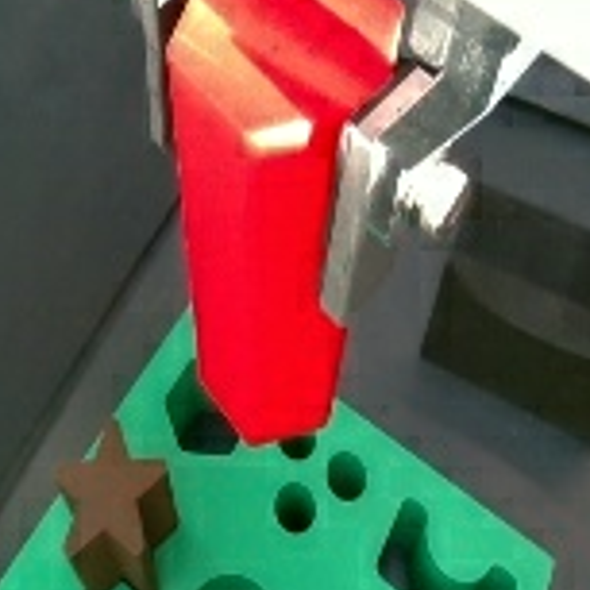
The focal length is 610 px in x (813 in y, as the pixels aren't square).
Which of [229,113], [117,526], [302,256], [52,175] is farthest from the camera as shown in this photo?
[52,175]

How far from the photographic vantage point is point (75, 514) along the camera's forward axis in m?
0.260

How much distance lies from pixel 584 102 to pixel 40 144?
43.9 centimetres

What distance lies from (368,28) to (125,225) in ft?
1.132

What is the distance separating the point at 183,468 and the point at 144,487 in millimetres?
61

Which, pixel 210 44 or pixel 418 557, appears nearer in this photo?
pixel 210 44

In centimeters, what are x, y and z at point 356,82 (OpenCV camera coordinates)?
(1.2, -3.0, 11.9)

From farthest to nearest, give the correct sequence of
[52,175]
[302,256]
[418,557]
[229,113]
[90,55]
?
[90,55]
[52,175]
[418,557]
[302,256]
[229,113]

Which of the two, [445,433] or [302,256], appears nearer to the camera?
[302,256]

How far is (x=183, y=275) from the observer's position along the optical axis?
0.453 meters

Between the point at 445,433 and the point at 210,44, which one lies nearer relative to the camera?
the point at 210,44

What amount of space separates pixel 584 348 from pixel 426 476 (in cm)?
11.3

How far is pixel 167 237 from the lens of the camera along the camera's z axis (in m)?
0.470

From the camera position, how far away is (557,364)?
0.379m

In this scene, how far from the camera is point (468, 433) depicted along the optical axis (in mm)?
406

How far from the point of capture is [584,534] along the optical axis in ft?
1.242

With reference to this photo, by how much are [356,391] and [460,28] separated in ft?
1.055

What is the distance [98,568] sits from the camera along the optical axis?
0.893ft

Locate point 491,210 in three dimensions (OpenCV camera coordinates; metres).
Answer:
(0.141, -0.046, 0.459)

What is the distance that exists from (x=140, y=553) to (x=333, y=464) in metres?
0.127

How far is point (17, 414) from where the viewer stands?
372mm

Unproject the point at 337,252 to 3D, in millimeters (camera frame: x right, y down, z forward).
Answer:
(8, -6, 125)

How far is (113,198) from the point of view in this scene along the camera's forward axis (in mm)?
436
